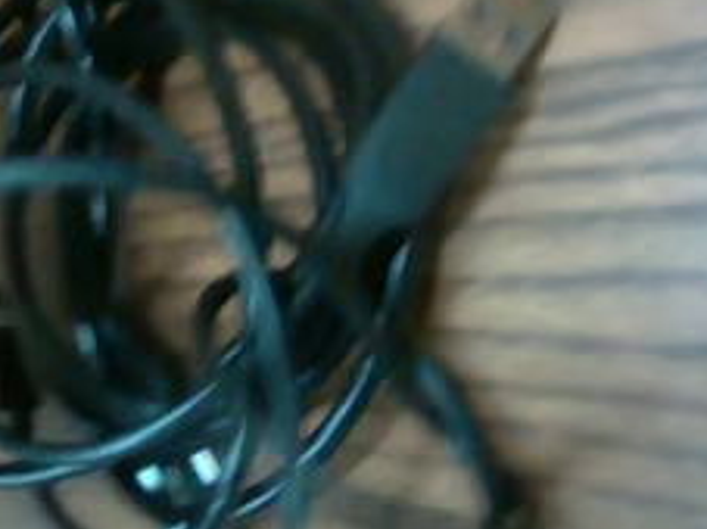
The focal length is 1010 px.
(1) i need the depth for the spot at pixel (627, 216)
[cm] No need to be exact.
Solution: 16 centimetres
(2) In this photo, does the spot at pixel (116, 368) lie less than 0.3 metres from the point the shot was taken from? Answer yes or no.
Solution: yes
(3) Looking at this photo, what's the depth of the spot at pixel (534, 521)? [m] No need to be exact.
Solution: 0.16 metres
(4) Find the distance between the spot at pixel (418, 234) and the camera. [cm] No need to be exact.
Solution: 17 centimetres
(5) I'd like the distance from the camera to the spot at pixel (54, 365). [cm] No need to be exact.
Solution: 21 centimetres
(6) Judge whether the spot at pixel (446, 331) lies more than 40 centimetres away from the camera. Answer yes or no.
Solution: no
